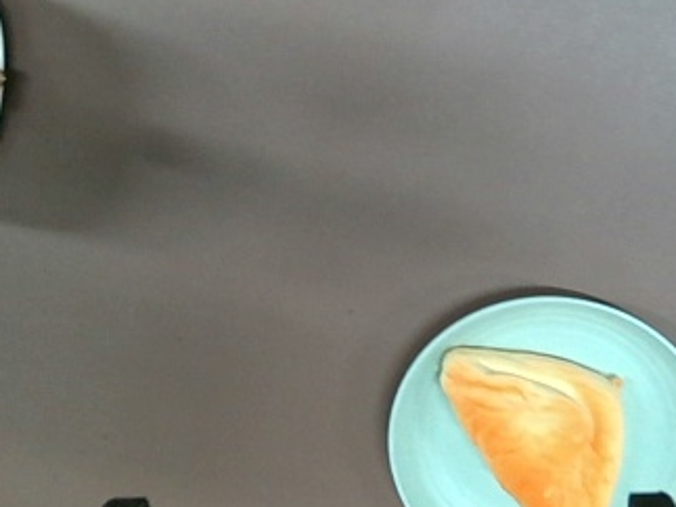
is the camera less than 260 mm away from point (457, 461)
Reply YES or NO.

NO

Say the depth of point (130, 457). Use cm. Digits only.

57.9

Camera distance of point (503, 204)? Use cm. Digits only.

47.5

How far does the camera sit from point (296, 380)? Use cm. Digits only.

53.6

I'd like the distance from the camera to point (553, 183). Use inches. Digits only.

18.3

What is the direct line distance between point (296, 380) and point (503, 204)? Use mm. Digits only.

178

